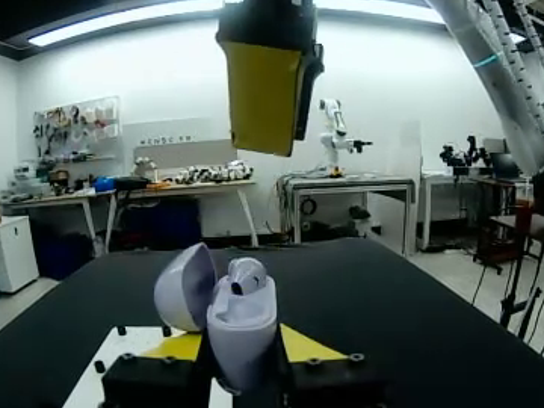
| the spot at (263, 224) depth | 319 cm |
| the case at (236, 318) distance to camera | 10 cm |
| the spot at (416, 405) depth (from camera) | 23 cm |
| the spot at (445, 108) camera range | 320 cm |
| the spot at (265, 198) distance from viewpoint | 316 cm |
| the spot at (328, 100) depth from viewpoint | 281 cm |
